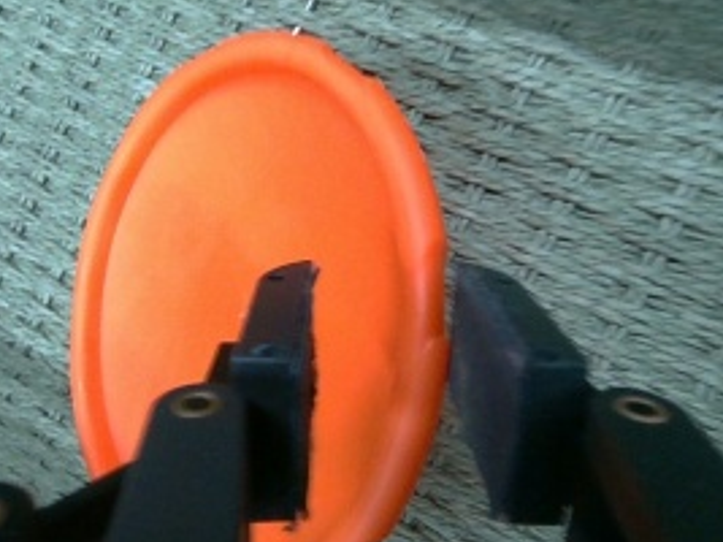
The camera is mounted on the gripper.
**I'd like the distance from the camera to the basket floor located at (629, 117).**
16.8 cm

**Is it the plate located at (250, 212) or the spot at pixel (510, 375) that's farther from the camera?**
the plate located at (250, 212)

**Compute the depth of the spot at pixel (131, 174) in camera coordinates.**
18.9 cm

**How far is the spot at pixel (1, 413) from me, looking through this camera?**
20.9 cm

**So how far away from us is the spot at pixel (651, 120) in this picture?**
16.7 cm

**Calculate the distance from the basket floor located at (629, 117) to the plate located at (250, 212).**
11.0 cm

